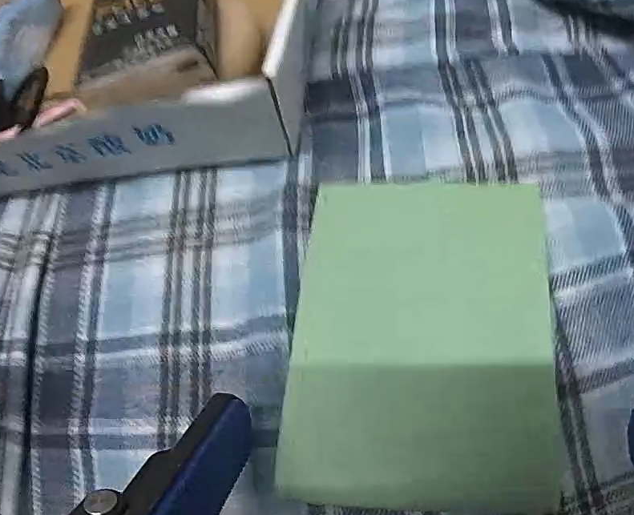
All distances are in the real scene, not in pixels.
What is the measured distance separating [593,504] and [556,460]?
18 mm

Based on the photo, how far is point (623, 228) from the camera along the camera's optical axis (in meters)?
0.126

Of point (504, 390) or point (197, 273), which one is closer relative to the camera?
point (504, 390)

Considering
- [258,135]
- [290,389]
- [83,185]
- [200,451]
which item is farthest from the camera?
[83,185]

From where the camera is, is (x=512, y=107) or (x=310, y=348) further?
(x=512, y=107)

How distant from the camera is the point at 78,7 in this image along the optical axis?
0.236 metres

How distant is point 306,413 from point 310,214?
0.202ft

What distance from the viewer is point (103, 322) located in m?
0.153

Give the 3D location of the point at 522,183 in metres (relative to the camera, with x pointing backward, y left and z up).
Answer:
(-0.142, -0.063, 0.024)

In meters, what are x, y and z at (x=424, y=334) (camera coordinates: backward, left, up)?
(-0.125, -0.028, -0.020)

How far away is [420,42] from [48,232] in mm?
164

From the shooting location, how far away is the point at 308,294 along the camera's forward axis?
13.7 centimetres

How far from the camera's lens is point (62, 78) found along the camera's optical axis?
20.9cm

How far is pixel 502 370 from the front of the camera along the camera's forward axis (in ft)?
0.380

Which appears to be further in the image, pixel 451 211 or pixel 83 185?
pixel 83 185

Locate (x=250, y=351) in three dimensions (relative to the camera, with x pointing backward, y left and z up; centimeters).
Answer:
(-13.9, 2.0, -2.6)

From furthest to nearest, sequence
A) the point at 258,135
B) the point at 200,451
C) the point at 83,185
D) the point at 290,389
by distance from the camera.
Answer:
the point at 83,185, the point at 258,135, the point at 290,389, the point at 200,451

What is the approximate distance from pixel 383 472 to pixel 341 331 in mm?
38

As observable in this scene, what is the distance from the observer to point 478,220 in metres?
0.136

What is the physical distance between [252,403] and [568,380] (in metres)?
0.087

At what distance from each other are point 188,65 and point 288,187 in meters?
0.053

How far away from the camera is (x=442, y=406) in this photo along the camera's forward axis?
11.6cm

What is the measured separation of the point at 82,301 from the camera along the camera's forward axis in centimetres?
15.9
